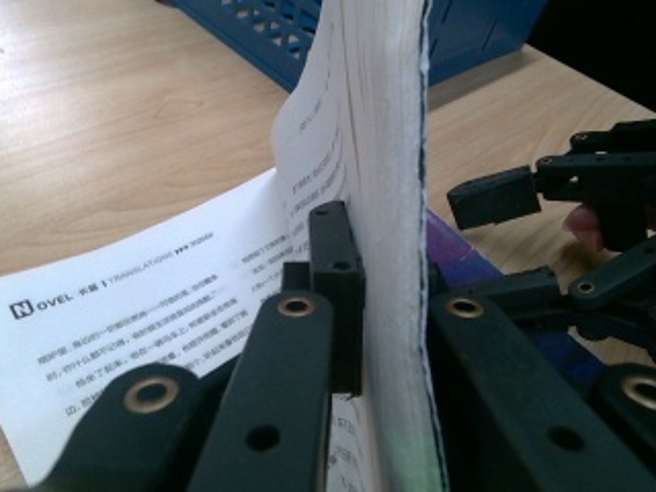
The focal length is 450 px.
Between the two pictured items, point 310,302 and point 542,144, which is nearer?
point 310,302

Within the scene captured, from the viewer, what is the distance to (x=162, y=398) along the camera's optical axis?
0.194ft

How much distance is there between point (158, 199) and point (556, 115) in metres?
0.29

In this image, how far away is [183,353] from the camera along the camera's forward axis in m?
0.16

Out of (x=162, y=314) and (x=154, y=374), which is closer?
(x=154, y=374)

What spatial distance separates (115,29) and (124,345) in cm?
24.1

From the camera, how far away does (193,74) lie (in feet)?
0.93

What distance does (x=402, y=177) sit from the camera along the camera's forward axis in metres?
0.07

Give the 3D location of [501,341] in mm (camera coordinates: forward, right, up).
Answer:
(65, 25, -14)

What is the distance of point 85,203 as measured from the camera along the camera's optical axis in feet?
0.66

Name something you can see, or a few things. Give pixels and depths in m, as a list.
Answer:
- magazine (384, 206): 0.074 m
- desk (46, 124): 0.230 m

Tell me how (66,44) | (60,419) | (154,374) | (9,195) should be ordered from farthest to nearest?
(66,44)
(9,195)
(60,419)
(154,374)

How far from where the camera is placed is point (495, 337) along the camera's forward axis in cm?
6.6

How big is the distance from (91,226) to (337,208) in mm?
139

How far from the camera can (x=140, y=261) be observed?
0.18m

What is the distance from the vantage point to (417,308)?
6.9 cm

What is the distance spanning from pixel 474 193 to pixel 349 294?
0.513 ft

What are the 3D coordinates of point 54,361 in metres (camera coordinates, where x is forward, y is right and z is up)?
(0.153, -0.095, -0.040)
